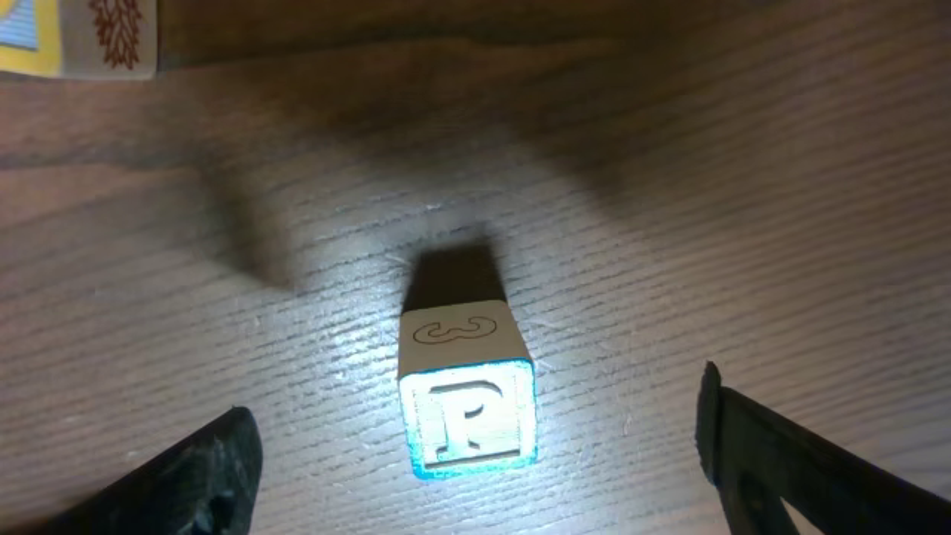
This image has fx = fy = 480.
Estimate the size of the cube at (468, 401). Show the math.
True size ≈ 4.1 cm
Opposite edges: (455, 304), (479, 472)
Size in the image = √((479 - 455)² + (472 - 304)²) = 170 px
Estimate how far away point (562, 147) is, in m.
0.119
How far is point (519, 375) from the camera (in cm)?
10.6
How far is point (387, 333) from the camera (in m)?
0.132
